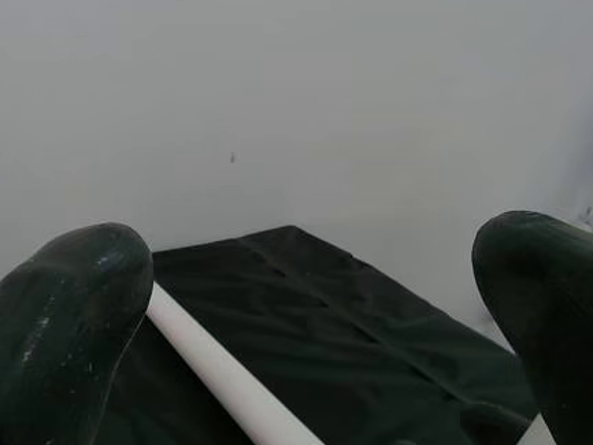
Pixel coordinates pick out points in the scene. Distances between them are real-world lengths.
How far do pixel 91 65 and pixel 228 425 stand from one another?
0.316 m

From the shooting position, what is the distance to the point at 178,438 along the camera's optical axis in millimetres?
377

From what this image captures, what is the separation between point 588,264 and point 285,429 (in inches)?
12.59

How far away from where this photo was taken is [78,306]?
0.069 meters

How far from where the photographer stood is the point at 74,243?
8.3 cm

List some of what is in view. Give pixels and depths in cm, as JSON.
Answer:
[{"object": "loose white leg", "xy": [263, 412], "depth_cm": 37.7}]

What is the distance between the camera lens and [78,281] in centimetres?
7.2

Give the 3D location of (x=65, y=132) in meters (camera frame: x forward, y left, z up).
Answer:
(0.460, 0.201, 0.078)

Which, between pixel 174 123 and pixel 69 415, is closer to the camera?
pixel 69 415

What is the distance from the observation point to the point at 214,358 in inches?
16.62

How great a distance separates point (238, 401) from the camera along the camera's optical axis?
0.388 m

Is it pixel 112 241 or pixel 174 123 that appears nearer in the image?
pixel 112 241

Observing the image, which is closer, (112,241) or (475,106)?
(112,241)

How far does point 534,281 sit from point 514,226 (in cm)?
1.4

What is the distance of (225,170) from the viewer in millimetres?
605

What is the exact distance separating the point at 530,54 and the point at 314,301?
0.541 m

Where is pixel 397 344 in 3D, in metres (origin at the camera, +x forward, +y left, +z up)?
(0.569, -0.101, -0.125)

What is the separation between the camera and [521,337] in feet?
0.292
